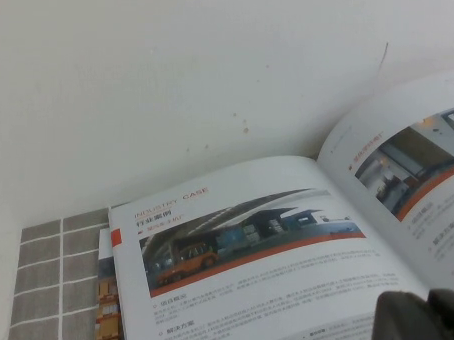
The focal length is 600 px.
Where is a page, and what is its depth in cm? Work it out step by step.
Position in the image: (252, 275)
Edges: (123, 309), (408, 271)
Size in the image = √((408 − 123)² + (309 − 271)²) = 288 px
True size ≈ 20.9 cm
Depth = focal length × true size ÷ size in the image = 600 × 20.9 ÷ 288 = 43.5 cm
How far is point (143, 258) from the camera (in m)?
0.501
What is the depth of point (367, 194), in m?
0.509
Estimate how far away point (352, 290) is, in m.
0.407
